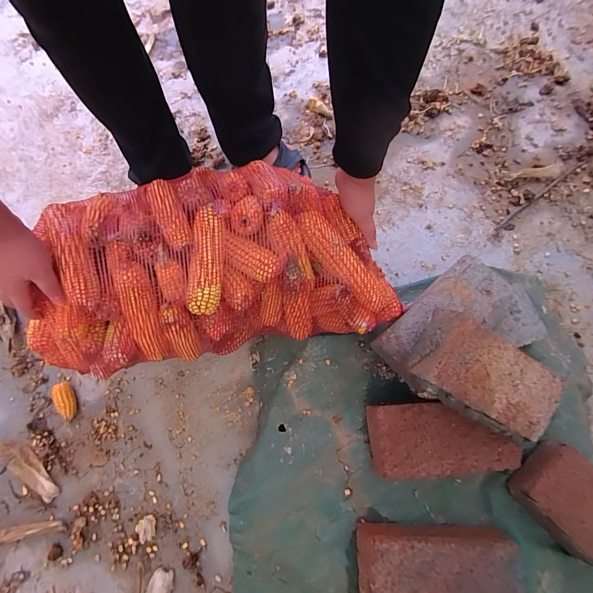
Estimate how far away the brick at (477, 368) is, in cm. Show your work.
Opposite edges: (427, 332), (555, 411)
Real size ≈ 23.0 cm
Apparent size = √((555 - 427)² + (411 - 332)²) = 150 px
Focal length ≈ 310 px
Depth = focal length × real size / apparent size = 310 × 23.0 / 150 = 47.5 cm
